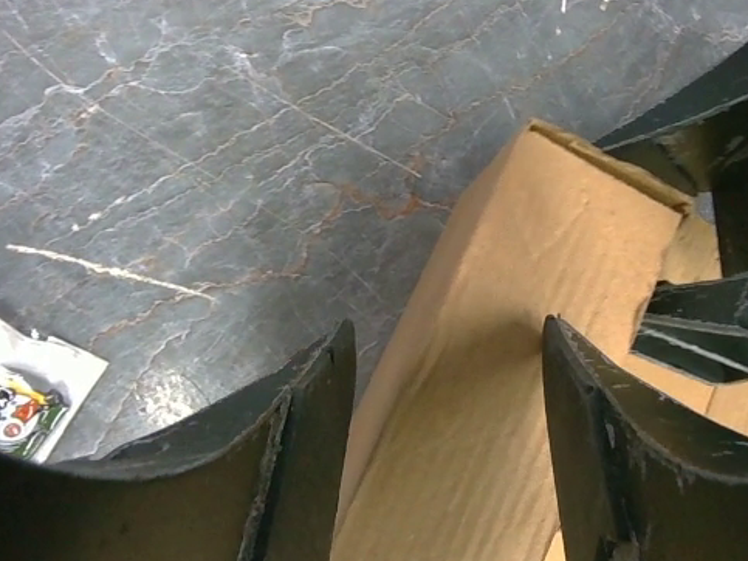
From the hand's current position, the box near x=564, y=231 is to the right.
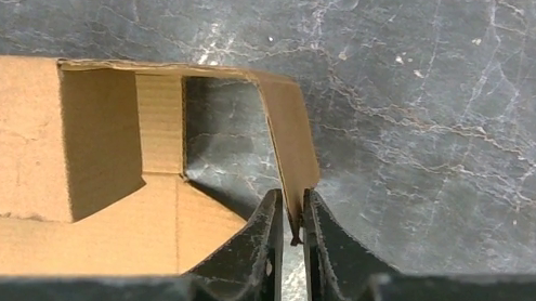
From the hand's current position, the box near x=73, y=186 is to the left.
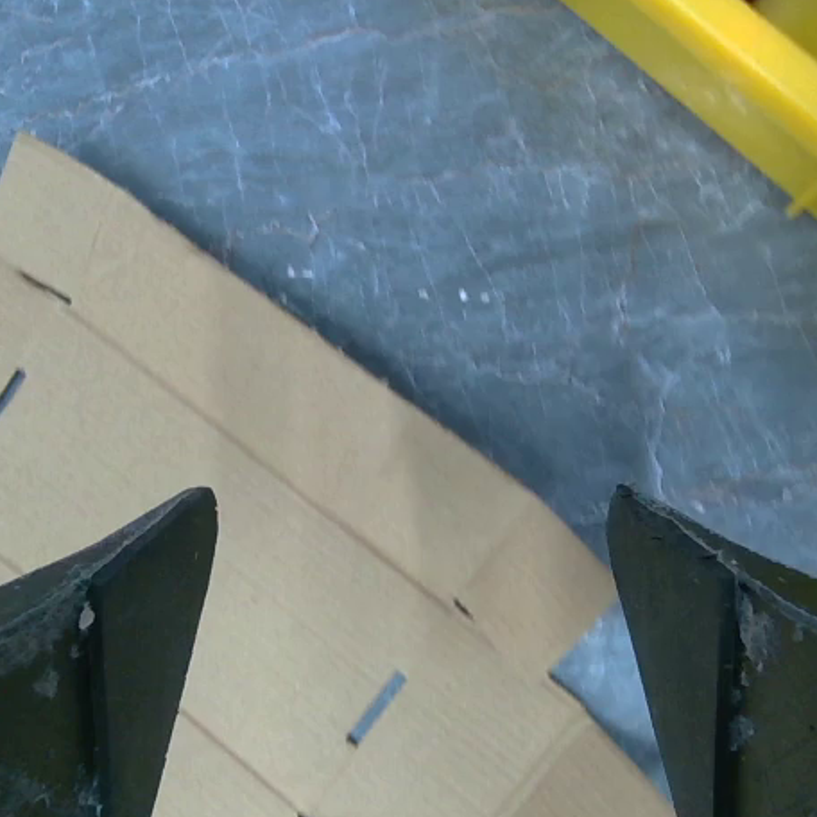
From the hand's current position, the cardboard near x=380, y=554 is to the left.
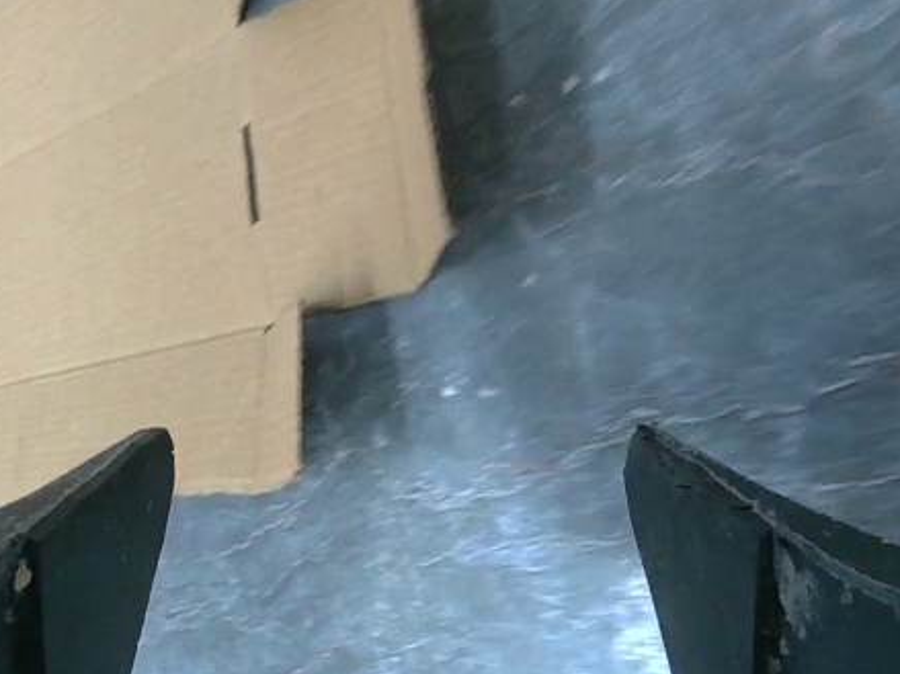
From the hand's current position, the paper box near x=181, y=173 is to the left.
